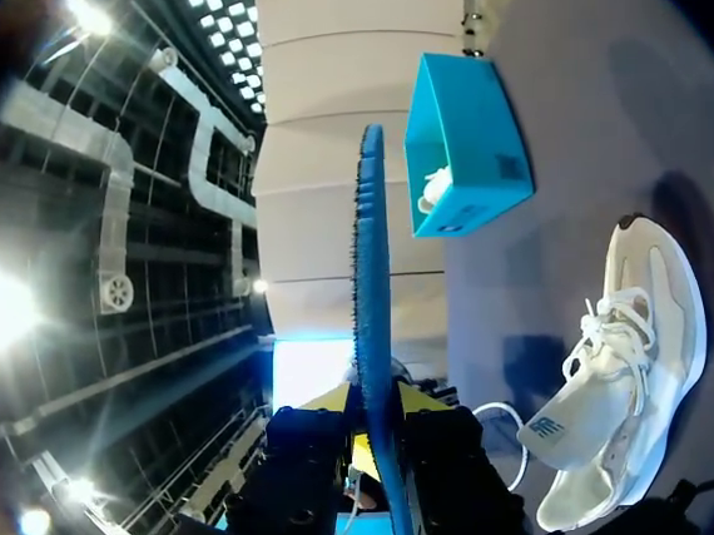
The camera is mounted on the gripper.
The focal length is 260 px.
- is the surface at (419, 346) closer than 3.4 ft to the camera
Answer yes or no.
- no
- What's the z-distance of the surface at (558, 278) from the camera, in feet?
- approx. 0.9 ft
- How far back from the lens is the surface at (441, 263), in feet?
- approx. 6.2 ft
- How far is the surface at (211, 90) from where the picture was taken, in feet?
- approx. 16.2 ft
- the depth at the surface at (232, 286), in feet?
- approx. 22.5 ft
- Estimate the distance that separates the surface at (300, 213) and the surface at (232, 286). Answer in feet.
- approx. 19.5 ft
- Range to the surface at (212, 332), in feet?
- approx. 19.7 ft
